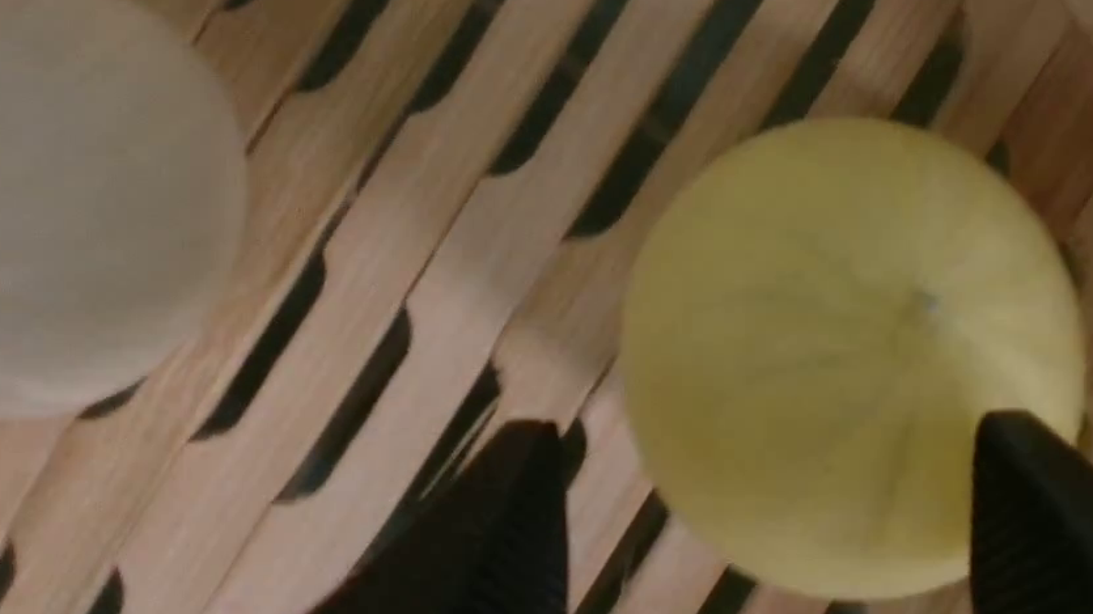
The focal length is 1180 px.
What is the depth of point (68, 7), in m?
0.135
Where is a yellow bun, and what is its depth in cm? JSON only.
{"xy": [852, 299], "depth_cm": 12.3}
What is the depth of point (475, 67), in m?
0.159
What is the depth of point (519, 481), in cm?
9.9
